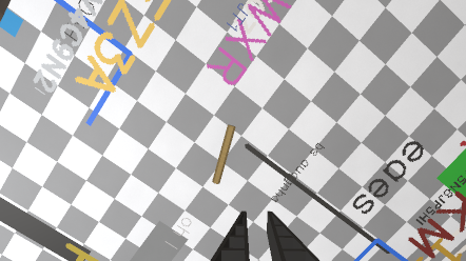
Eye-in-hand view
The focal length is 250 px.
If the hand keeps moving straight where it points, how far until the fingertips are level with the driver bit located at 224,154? 52 mm
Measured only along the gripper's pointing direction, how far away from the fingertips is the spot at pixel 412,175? 59 mm
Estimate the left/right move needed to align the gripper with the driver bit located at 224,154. left by 21 mm
